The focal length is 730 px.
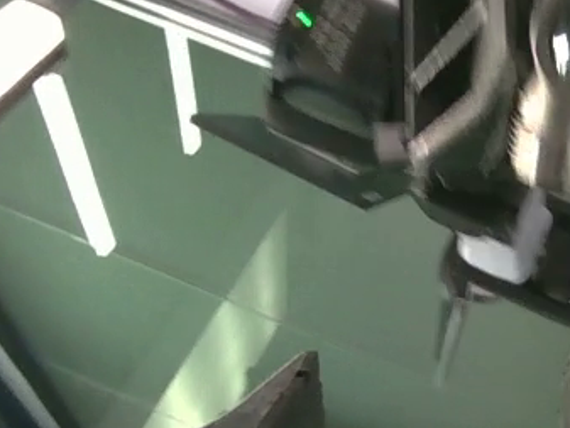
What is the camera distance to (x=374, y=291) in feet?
5.170

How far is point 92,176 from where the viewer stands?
5.821ft

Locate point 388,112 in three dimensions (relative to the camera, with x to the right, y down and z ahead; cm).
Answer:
(4.2, -4.0, 29.3)

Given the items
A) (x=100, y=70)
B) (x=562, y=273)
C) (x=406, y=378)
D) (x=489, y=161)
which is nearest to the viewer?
(x=489, y=161)

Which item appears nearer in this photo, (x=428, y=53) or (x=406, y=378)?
(x=428, y=53)

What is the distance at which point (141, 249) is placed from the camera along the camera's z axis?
75.41 inches

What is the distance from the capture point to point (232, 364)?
84.96 inches

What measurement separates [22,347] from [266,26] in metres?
2.311

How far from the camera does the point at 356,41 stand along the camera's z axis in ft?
0.970

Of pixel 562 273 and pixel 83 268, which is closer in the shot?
pixel 562 273

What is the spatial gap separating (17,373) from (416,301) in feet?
6.385

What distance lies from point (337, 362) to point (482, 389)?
397 millimetres

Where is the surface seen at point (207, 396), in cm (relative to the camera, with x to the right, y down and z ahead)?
(-24.3, 59.2, 242.7)

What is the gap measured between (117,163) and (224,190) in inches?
10.31

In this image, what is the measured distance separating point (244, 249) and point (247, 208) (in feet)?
0.484

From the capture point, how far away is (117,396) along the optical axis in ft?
9.217

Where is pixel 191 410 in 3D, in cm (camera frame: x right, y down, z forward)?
(-30.8, 67.2, 257.1)

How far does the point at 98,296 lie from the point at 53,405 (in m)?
1.237

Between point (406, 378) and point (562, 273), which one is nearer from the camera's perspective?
point (562, 273)

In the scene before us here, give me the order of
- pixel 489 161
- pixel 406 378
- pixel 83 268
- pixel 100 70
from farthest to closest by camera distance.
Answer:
pixel 83 268
pixel 406 378
pixel 100 70
pixel 489 161

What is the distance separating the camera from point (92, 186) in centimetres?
179.7

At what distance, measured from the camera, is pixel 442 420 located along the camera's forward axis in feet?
6.091

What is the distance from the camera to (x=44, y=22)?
85.0 centimetres
